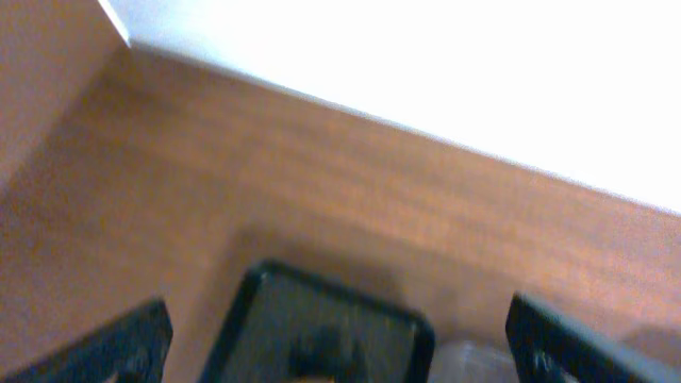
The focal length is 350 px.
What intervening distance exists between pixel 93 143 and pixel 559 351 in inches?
20.41

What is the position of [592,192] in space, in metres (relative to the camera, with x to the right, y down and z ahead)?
(0.310, -0.001, 0.424)

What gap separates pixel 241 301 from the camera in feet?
1.107

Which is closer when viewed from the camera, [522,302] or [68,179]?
[522,302]

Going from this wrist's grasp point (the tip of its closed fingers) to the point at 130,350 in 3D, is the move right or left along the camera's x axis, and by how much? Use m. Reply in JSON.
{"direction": "left", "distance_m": 0.046}

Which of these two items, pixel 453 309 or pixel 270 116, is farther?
pixel 270 116

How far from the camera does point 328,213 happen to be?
0.403 meters

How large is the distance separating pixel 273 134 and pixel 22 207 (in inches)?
11.84

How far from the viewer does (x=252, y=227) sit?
1.290 ft

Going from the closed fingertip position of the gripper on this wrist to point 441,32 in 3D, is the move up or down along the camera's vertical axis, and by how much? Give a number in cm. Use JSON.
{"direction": "up", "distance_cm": 18.5}

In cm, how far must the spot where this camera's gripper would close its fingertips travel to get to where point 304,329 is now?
27.8

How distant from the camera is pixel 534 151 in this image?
41.8 centimetres

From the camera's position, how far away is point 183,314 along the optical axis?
1.160 ft

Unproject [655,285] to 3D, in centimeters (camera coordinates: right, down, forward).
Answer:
(34.9, 10.3, 38.0)

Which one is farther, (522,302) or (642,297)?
(642,297)

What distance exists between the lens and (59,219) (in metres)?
0.391

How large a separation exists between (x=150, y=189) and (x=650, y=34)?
0.503 metres

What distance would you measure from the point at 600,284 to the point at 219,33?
0.534 m

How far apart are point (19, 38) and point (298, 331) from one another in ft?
1.481

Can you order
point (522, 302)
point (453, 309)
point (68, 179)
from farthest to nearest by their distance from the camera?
point (68, 179) → point (453, 309) → point (522, 302)

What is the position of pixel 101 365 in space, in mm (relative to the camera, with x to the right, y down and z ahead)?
(-48, 34, 68)

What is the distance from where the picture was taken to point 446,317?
14.18 inches

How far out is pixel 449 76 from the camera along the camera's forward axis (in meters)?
0.365

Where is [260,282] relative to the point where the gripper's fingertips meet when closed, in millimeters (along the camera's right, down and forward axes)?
(-84, 60, 264)

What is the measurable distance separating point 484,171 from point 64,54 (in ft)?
1.817

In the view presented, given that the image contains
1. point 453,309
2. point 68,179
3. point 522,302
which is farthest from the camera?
point 68,179

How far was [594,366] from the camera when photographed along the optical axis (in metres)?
0.063
